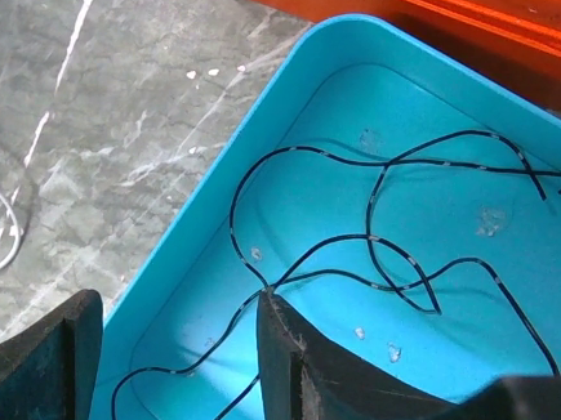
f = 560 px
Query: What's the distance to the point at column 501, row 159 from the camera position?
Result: Approx. 8.9 inches
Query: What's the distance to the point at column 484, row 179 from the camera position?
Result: Approx. 8.9 inches
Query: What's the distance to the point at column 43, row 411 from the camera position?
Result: Approx. 3.4 inches
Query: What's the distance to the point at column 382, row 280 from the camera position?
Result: Approx. 9.2 inches
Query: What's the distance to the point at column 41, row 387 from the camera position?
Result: Approx. 3.4 inches
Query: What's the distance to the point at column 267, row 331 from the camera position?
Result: Approx. 4.7 inches
